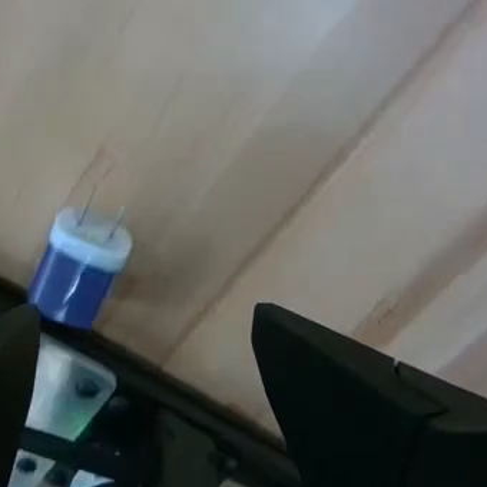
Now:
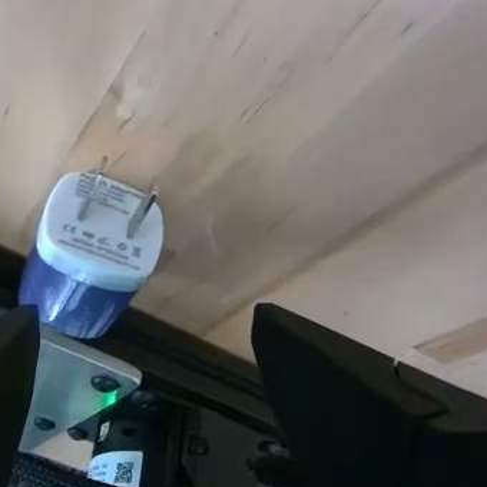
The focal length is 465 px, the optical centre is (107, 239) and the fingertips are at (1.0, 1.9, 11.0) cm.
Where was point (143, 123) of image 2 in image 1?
[119, 171]
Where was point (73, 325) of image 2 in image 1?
[71, 313]
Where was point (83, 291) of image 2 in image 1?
[81, 273]
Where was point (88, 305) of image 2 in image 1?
[83, 289]
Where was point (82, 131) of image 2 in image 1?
[80, 176]
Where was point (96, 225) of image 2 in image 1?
[90, 228]
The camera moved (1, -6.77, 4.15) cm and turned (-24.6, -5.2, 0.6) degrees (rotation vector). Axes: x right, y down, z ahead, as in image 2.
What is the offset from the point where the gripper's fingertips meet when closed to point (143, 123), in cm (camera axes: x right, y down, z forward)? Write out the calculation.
Match in image 1: (119, 171)
Lens distortion: small
Corrected for the turn = (119, 171) rotated by (24.6, 5.2, -0.6) degrees = (166, -64)
Shift in y = -64 - 123 = -187 px
Pixels from centre = -64 - 239 = -303 px
Depth = (focal length * move down - pixels from centre * move ahead) / shift = (465 * (-6.77) - (-303) * 4.15) / (-187) = (-3148.05 - (-1257.45)) / (-187) = -1890.6 / (-187) = 10.1 cm
Right of the camera = (x - centre x) * depth / focal length = (143 - 107) * 10.1 / 465 = 0.8 cm
Down from the camera = (y - centre y) * depth / focal length = (123 - 239) * 10.1 / 465 = -2.5 cm
Offset = (right, down, depth) - fingertips = (0.8, -2.5, 10.1) - (1.0, 1.9, 11.0) = (-0.2, -4.4, -0.9) cm
Between the fingers? no
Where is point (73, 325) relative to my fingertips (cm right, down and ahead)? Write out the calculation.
Match in image 1: (71, 313)
Lens distortion: small
Corrected for the turn = (71, 313) rotated by (24.6, 5.2, -0.6) degrees = (113, 110)
Shift in y = 110 - 325 = -215 px
Pixels from centre = 110 - 239 = -129 px
Depth = (focal length * move down - pixels from centre * move ahead) / shift = (465 * (-6.77) - (-129) * 4.15) / (-215) = (-3148.05 - (-535.35)) / (-215) = -2612.7 / (-215) = 12.2 cm
Right of the camera = (x - centre x) * depth / focal length = (73 - 107) * 12.2 / 465 = -0.9 cm
Down from the camera = (y - centre y) * depth / focal length = (325 - 239) * 12.2 / 465 = 2.3 cm
Offset = (right, down, depth) - fingertips = (-0.9, 2.3, 12.2) - (1.0, 1.9, 11.0) = (-1.9, 0.4, 1.2) cm
Between the fingers? maybe
